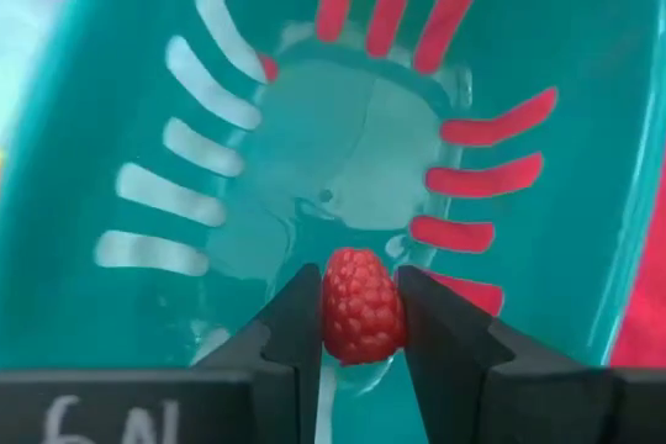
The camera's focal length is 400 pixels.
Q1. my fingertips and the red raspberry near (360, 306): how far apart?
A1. 0.011 m.

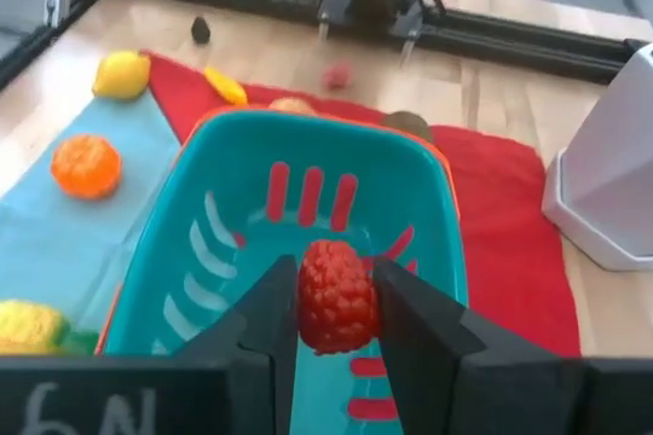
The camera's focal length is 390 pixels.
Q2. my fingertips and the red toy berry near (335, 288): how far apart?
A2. 0.008 m.

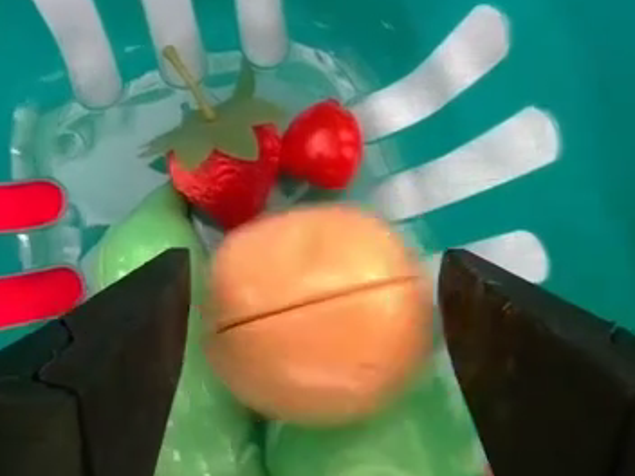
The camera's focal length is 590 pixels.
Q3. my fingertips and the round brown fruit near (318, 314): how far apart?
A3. 0.008 m.

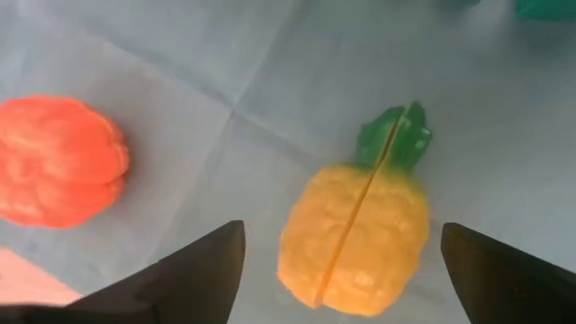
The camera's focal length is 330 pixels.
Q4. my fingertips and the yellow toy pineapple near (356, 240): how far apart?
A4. 0.007 m.

